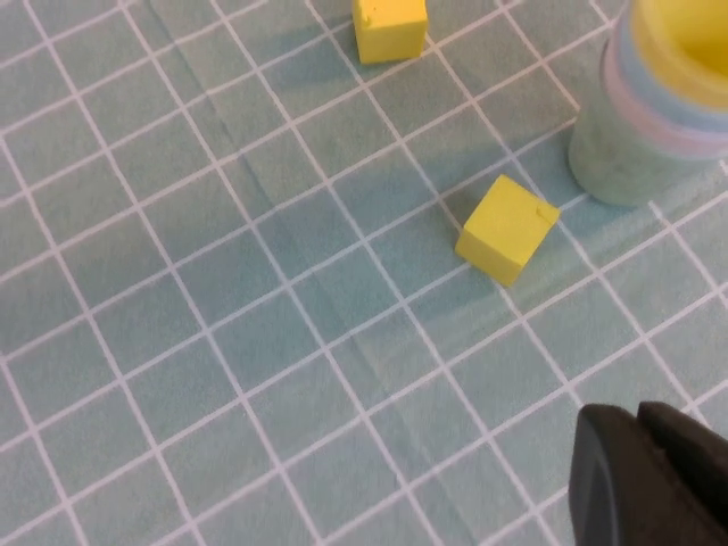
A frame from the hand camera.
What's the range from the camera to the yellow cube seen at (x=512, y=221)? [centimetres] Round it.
34 cm.
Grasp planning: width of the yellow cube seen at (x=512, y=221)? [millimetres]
34 mm.
